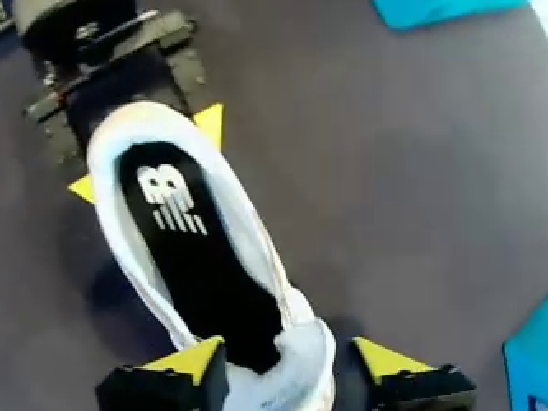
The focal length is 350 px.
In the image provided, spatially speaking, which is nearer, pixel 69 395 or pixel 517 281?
pixel 69 395

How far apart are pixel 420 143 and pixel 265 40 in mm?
182

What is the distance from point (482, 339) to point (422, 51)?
1.145ft

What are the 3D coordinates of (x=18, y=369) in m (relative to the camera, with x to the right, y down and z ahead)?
(-0.253, 0.157, 0.243)

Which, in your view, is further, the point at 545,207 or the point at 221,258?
the point at 545,207

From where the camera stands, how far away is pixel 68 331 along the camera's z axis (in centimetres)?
25.6

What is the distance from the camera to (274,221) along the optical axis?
295mm

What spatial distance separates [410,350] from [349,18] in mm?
352

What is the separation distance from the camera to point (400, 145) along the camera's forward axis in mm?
319

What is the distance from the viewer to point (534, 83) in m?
0.368

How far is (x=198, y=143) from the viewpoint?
0.624ft

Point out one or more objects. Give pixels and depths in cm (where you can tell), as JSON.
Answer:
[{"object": "shoe", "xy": [193, 240], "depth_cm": 23.9}, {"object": "dark insole", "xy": [176, 206], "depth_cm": 23.2}, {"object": "raised white tongue", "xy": [292, 385]}]

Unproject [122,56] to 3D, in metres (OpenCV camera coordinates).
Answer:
(-0.097, -0.095, 0.192)

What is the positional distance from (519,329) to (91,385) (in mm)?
514

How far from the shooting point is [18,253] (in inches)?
9.71

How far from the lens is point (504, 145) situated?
0.351m

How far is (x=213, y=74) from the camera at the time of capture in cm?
28.2

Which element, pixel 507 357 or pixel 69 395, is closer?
pixel 69 395
